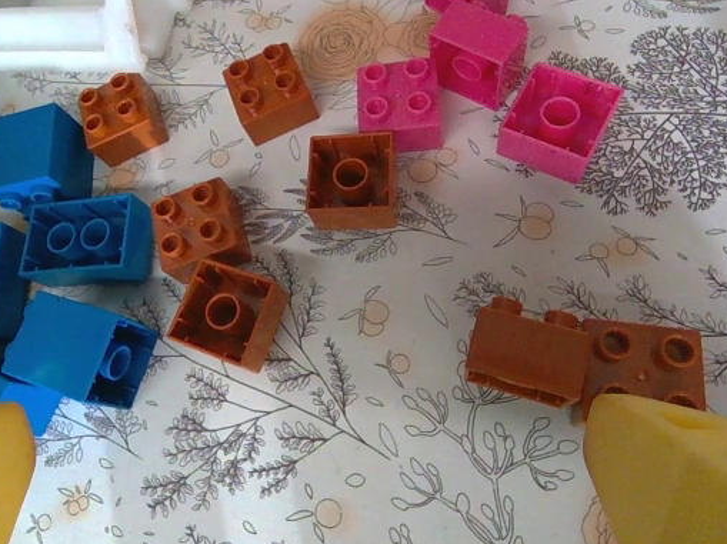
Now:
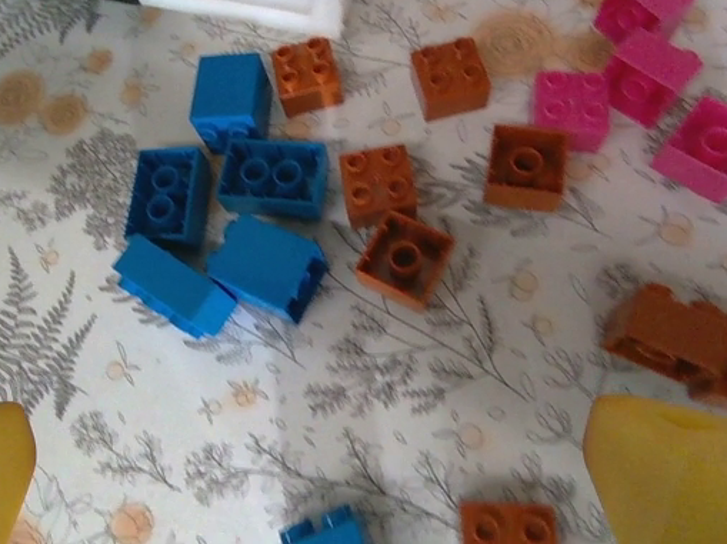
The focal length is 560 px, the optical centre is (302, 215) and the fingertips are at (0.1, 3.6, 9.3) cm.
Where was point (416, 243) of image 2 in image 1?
[237, 292]
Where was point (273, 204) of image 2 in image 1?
[83, 273]
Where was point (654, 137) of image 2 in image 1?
[502, 118]
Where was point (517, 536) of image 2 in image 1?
out of view
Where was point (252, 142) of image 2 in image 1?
[57, 204]
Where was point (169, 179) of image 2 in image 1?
out of view
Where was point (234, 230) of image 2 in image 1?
[29, 314]
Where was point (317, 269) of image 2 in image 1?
[141, 338]
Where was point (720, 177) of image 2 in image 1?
[564, 154]
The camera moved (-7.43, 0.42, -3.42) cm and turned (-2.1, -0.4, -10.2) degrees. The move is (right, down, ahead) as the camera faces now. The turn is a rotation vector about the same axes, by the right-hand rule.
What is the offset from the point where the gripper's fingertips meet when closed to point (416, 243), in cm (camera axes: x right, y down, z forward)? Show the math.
In image 1: (237, 292)
Lens distortion: small
Without the rotation = (237, 292) rotated by (2.1, 0.4, 10.2) degrees = (230, 259)
Disparity in x = 230 - 416 = -186 px
Pixels from centre = 230 - 302 = -72 px
Depth = (focal length × move right - pixels from centre × move ahead) / disparity = (560 × (-7.43) - (-72) × (-3.42)) / (-186) = (-4160.8 - 246.24) / (-186) = -4407.04 / (-186) = 23.7 cm
Right of the camera = (x - centre x) × depth / focal length = (416 - 302) × 23.7 / 560 = 4.8 cm
Down from the camera = (y - centre y) × depth / focal length = (243 - 215) × 23.7 / 560 = 1.2 cm
Offset = (right, down, depth) - fingertips = (4.8, 1.2, 23.7) - (0.1, 3.6, 9.3) = (4.7, -2.4, 14.4) cm
If I closed now, would that point be between the fingertips? no
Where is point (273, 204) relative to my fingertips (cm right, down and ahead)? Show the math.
In image 1: (83, 273)
Lens distortion: small
Without the rotation = (83, 273) rotated by (2.1, 0.4, 10.2) degrees = (83, 213)
Disparity in x = 83 - 273 = -190 px
Pixels from centre = 83 - 302 = -219 px
Depth = (focal length × move right - pixels from centre × move ahead) / disparity = (560 × (-7.43) - (-219) × (-3.42)) / (-190) = (-4160.8 - 748.98) / (-190) = -4909.78 / (-190) = 25.8 cm
Right of the camera = (x - centre x) × depth / focal length = (273 - 302) × 25.8 / 560 = -1.3 cm
Down from the camera = (y - centre y) × depth / focal length = (204 - 215) × 25.8 / 560 = -0.5 cm
Offset = (right, down, depth) - fingertips = (-1.3, -0.5, 25.8) - (0.1, 3.6, 9.3) = (-1.4, -4.1, 16.5) cm
If I closed now, would that point be between the fingertips? no
